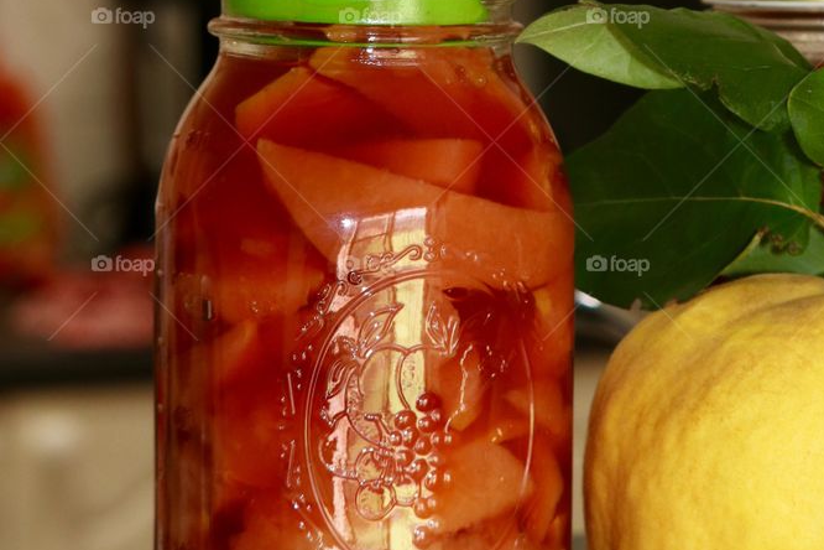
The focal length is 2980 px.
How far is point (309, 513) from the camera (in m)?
0.671
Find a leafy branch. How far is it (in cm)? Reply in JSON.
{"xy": [773, 166], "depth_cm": 71.1}
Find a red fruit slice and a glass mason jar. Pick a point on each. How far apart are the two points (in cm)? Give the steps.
Red fruit slice: at (412, 212), depth ≈ 67.2 cm
Glass mason jar: at (366, 349), depth ≈ 67.0 cm
Difference across the image ≈ 3.2 cm
Depth difference = 67.2 - 67.0 = 0.2 cm
Straight-line distance = √(difference across the image² + depth difference²) = √(3.2² + 0.2²) = 3.2 cm
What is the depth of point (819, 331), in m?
0.674
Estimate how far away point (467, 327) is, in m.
0.677
